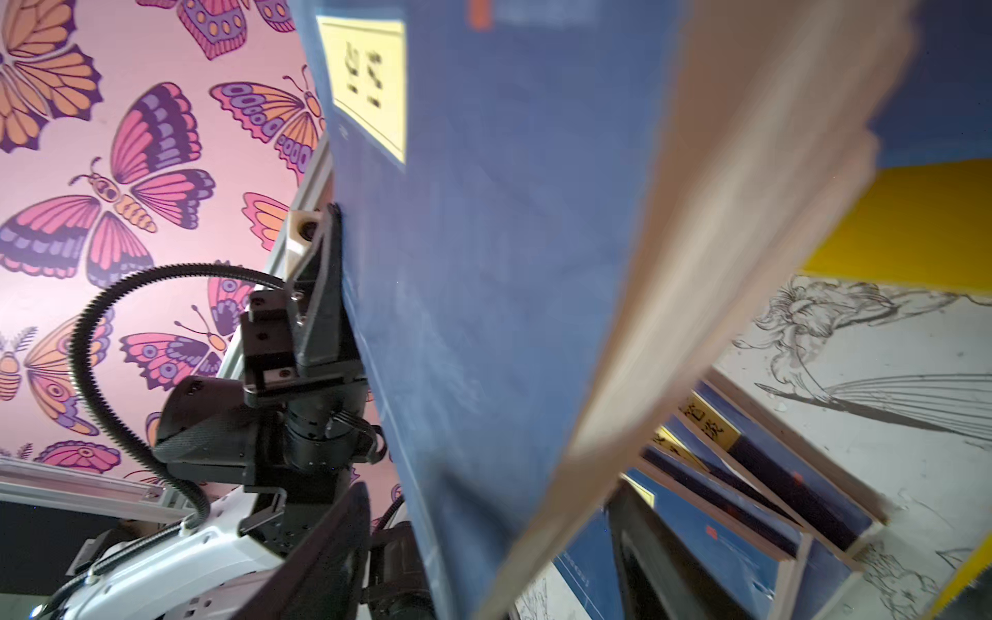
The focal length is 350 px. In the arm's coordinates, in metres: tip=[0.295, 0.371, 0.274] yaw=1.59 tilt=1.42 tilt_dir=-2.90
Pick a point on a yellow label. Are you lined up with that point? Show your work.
Yellow label: at (363, 44)
Spot straight below the gripper: (844, 601)
Offset right in the picture: about 0.050 m (measured parallel to the ground, though from here the point appears left of the landing spot)
Offset up in the picture: about 0.086 m
Picture right, in the arm's axes = (cos(yaw), sin(yaw)) = (cos(1.59), sin(1.59)) = (-0.019, 1.000)
Picture up, in the arm's axes = (-sin(yaw), cos(yaw)) = (-1.000, -0.019)
Move = offset right * picture right + offset up * picture up = 0.050 * (-0.019, 1.000) + 0.086 * (-1.000, -0.019) = (-0.087, 0.048) m
Goal = tip + move = (0.295, 0.371) + (-0.087, 0.048) = (0.208, 0.419) m
Distance to move = sqrt((-0.087)^2 + 0.048^2) = 0.099 m
Lined up (within 0.02 m)? 0.099 >= 0.02, so no
